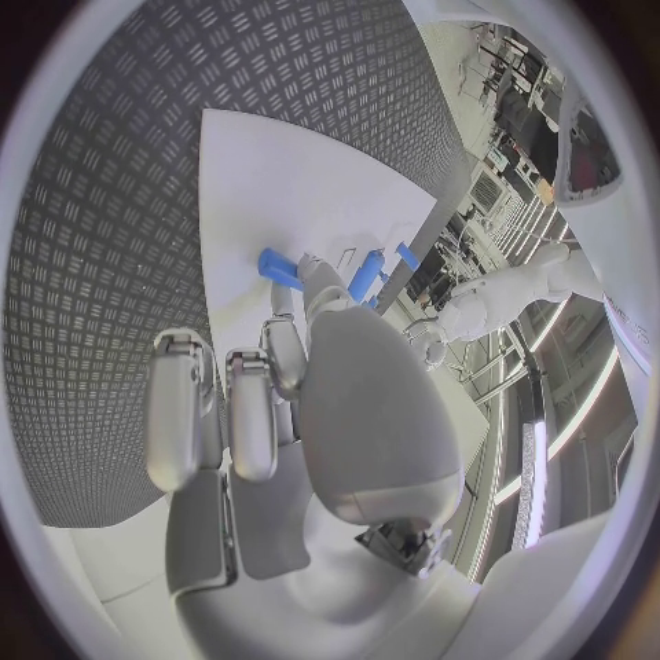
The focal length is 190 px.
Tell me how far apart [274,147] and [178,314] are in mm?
93

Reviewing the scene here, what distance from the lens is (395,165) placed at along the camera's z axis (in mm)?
141

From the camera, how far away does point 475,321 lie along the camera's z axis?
32.4 cm

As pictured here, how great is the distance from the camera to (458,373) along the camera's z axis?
1.822m

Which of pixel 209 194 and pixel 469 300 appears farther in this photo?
pixel 469 300

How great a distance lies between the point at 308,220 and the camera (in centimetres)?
12.0

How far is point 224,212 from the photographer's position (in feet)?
0.250

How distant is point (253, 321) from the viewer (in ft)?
0.504

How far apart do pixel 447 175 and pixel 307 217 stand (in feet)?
1.032

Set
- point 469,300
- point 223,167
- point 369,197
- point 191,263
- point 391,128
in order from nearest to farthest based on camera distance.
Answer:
point 223,167
point 191,263
point 391,128
point 369,197
point 469,300

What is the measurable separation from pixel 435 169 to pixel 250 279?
273mm

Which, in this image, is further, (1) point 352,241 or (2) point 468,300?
(2) point 468,300

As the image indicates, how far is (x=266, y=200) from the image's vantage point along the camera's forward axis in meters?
0.088

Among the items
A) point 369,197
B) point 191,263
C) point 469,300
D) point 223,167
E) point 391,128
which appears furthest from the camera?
point 469,300

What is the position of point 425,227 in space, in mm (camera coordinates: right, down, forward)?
(228, -184, 356)

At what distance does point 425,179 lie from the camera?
20.0 cm

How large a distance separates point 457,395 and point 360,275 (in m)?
1.259

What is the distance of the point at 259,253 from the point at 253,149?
0.175 ft

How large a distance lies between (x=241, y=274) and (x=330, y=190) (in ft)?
0.247

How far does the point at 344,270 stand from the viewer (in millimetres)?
193

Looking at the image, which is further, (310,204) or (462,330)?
(462,330)

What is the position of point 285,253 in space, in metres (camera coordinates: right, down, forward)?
(-0.028, -0.044, 0.127)

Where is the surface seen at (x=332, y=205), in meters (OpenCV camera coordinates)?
(0.006, -0.073, 0.125)
